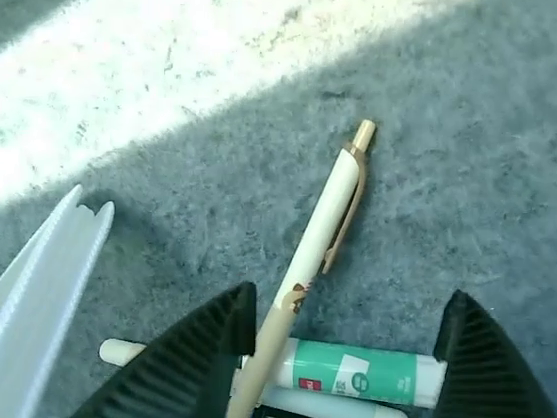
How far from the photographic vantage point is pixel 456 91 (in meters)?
0.160

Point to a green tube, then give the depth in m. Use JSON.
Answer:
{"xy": [361, 373], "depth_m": 0.173}

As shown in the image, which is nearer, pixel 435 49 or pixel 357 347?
pixel 435 49

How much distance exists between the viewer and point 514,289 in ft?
0.552

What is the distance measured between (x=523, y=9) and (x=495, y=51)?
15 mm

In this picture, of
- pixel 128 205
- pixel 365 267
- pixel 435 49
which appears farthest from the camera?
pixel 128 205

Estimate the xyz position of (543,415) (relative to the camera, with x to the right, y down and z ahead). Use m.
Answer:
(0.047, 0.037, 0.079)

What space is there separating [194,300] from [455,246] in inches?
4.50

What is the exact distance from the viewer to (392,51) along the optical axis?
0.535 ft

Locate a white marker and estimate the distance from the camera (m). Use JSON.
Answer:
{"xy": [356, 414], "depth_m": 0.186}

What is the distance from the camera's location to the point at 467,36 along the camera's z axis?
0.156m

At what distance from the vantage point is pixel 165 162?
19.5 centimetres

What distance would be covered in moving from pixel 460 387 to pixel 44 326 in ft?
0.444

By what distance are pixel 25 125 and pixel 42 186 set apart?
28mm

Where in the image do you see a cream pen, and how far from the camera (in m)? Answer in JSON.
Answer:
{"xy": [318, 234], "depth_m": 0.169}

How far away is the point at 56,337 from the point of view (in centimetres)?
16.0

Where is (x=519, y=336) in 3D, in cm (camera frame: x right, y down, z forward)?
(9.2, 4.9, 17.1)

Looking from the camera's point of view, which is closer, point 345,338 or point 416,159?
point 416,159

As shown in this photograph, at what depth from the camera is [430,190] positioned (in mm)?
169

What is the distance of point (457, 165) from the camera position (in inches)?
6.48
